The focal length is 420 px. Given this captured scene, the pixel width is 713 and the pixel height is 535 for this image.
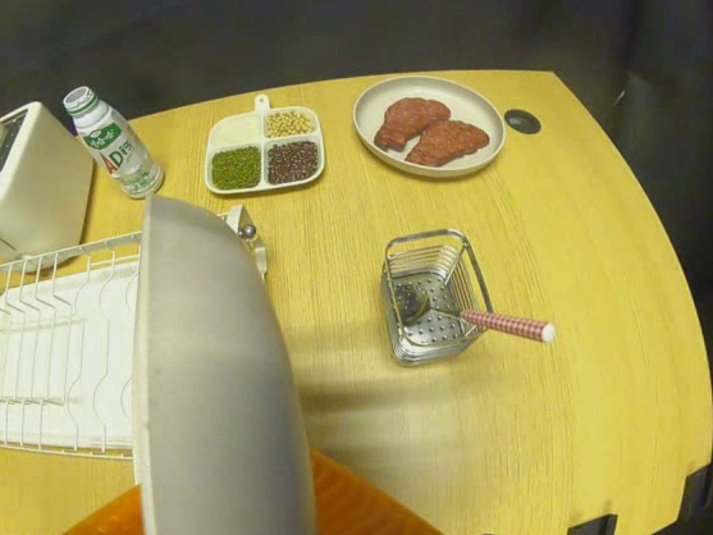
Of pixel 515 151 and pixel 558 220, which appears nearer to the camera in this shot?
pixel 558 220

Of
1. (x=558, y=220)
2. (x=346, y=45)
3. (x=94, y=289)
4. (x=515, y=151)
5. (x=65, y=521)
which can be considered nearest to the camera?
(x=65, y=521)

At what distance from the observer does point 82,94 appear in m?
0.351

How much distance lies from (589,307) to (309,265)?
323mm

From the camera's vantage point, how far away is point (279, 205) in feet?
1.652

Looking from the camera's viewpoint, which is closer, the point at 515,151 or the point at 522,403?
the point at 522,403

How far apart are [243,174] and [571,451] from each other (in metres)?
0.523

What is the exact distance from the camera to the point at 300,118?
1.844ft

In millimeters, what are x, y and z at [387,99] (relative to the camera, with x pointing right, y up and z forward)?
(57, 280, 571)

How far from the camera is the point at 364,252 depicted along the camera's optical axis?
1.526ft

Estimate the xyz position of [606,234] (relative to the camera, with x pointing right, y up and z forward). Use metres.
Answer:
(0.323, 0.050, 0.464)

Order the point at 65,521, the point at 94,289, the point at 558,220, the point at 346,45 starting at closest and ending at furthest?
the point at 65,521, the point at 94,289, the point at 558,220, the point at 346,45

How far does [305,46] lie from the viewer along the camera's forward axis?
2.019 ft

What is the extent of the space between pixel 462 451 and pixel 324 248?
11.17 inches

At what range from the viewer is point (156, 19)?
0.489 meters

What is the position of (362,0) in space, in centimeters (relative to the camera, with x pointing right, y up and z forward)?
(4.3, 48.8, 54.6)

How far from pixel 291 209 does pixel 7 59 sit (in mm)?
581

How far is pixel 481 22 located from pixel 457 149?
34.8 cm

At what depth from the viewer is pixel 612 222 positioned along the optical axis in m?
0.474

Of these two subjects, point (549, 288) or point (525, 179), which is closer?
point (549, 288)

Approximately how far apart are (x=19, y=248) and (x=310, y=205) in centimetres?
36.6

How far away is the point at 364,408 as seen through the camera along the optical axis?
0.374 m

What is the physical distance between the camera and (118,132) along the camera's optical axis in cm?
40.9
